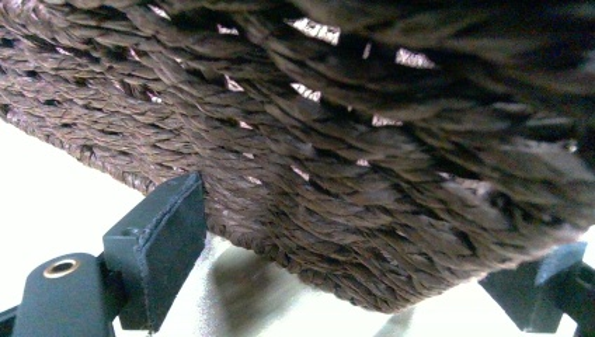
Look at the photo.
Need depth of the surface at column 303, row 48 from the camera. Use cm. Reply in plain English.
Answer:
Along the camera's viewing axis, the surface at column 303, row 48 is 3.3 centimetres out.
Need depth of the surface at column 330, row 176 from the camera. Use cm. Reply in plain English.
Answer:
Along the camera's viewing axis, the surface at column 330, row 176 is 5.1 centimetres out.
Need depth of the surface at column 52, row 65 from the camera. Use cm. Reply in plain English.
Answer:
Along the camera's viewing axis, the surface at column 52, row 65 is 7.4 centimetres out.
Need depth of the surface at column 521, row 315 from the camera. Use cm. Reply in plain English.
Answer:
Along the camera's viewing axis, the surface at column 521, row 315 is 7.1 centimetres out.
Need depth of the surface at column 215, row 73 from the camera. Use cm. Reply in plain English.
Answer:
Along the camera's viewing axis, the surface at column 215, row 73 is 4.9 centimetres out.
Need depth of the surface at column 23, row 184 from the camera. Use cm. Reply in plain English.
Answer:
Along the camera's viewing axis, the surface at column 23, row 184 is 12.8 centimetres out.
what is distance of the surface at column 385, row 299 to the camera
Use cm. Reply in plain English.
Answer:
The surface at column 385, row 299 has a depth from the camera of 8.2 centimetres.
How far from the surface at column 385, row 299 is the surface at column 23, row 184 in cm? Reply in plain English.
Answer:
Measured in 3D, the distance from the surface at column 23, row 184 to the surface at column 385, row 299 is 15.1 centimetres.
